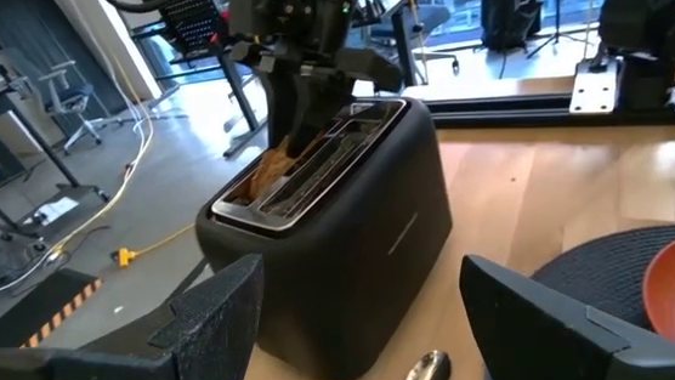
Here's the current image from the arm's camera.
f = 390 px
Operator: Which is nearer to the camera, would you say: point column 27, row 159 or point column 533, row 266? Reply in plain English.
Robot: Point column 533, row 266 is in front.
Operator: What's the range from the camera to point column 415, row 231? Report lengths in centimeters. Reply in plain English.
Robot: 38.8 cm or so.
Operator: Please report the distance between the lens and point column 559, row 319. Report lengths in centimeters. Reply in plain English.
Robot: 6.9 cm from the camera.
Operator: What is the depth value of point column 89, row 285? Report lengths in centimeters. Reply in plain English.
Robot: 205.8 cm, roughly.
